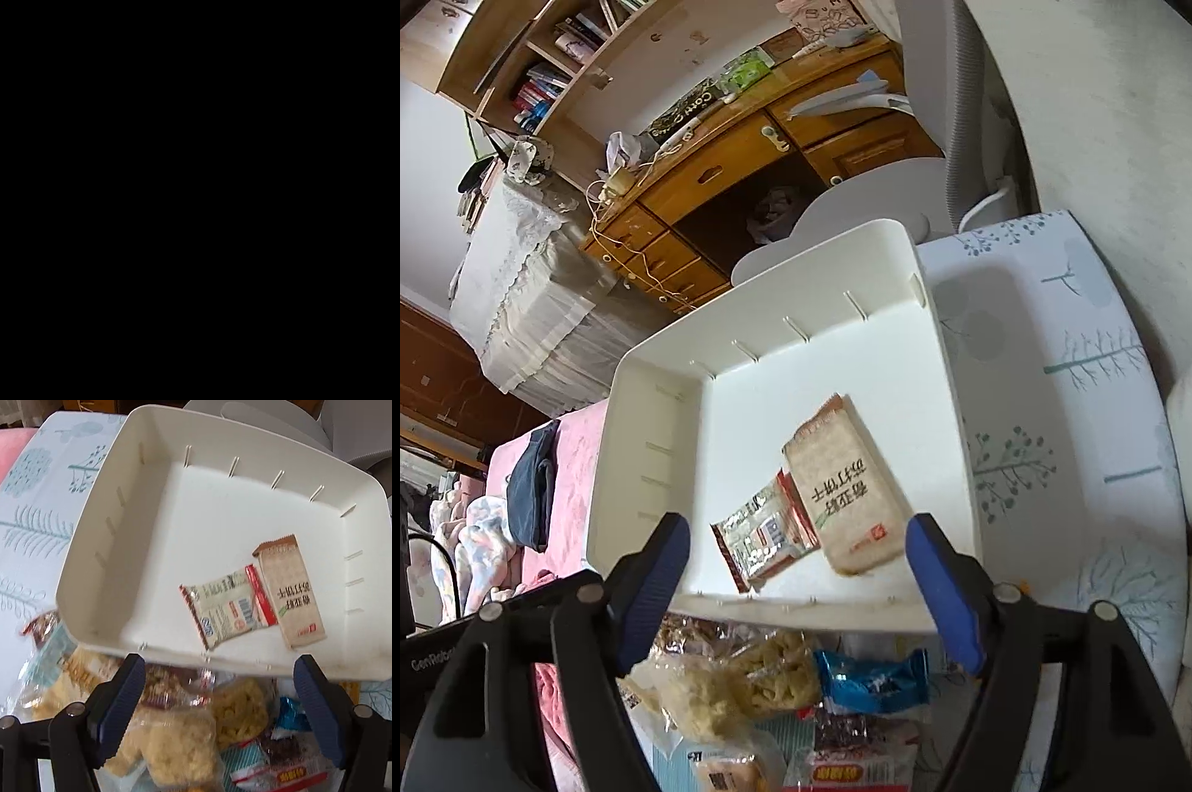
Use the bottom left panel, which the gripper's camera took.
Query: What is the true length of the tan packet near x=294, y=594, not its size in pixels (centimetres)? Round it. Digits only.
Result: 13
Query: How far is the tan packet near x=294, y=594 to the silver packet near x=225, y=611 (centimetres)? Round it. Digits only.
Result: 8
